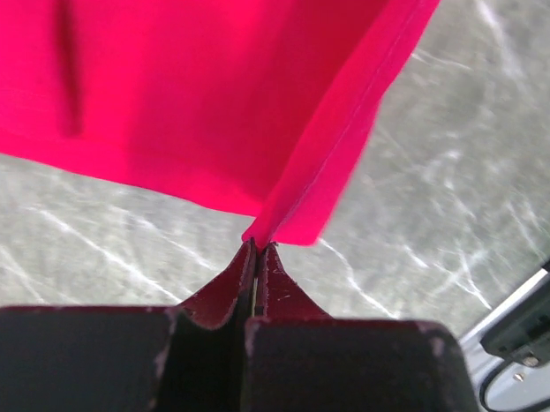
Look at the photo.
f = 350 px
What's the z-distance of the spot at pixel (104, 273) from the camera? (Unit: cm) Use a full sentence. The spot at pixel (104, 273) sits 22.1 cm from the camera.
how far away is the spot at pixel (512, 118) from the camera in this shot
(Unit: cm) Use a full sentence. The distance from the camera to the spot at pixel (512, 118) is 18.2 cm.
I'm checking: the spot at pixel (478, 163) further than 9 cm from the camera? yes
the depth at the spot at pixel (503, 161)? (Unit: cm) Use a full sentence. The depth of the spot at pixel (503, 161) is 19.6 cm.
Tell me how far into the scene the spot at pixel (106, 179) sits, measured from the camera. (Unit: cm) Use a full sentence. As far as I can tell, the spot at pixel (106, 179) is 18.6 cm from the camera.
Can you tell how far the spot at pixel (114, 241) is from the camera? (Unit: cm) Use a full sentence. Relative to the camera, the spot at pixel (114, 241) sits at a depth of 20.8 cm.
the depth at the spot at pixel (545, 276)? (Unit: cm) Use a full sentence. The camera sees the spot at pixel (545, 276) at a depth of 24.8 cm.
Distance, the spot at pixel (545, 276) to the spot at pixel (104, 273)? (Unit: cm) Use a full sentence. The distance from the spot at pixel (545, 276) to the spot at pixel (104, 273) is 30.8 cm.
